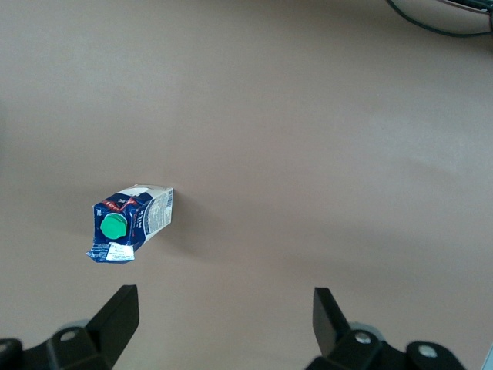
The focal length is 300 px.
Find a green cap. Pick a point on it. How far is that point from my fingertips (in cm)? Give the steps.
Where the fingertips would meet: at (228, 294), depth ≈ 16.4 cm
Green cap: at (113, 225), depth ≈ 38.4 cm
Ahead = object depth − fingertip depth = 38.4 − 16.4 = 22.0 cm
Right of the fingertips ≈ -16.4 cm
Down from the fingertips ≈ -0.9 cm
Straight-line distance = √(ahead² + right² + down²) = √(22.0² + (-16.4)² + (-0.9)²) = 27.5 cm
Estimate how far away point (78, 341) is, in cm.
10.4
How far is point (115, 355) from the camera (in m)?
0.12
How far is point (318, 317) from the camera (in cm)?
14.2
